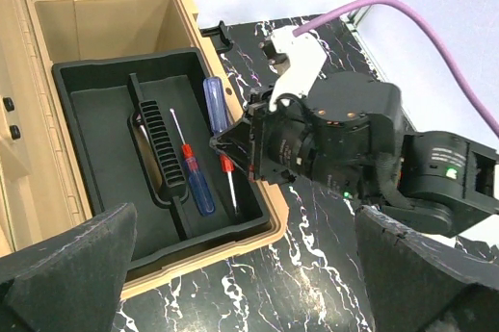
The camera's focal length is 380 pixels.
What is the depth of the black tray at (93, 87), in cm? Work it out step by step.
Physical span ~ 28.2 cm
Edge pixels: (126, 57), (196, 254)
Apparent span = sqrt((196 - 126)**2 + (254 - 57)**2) = 209 px
Depth = focal length * physical span / apparent span = 380 * 28.2 / 209 = 51.3 cm
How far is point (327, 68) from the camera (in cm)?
89.0
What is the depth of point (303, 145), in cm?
35.9
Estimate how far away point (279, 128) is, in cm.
37.3
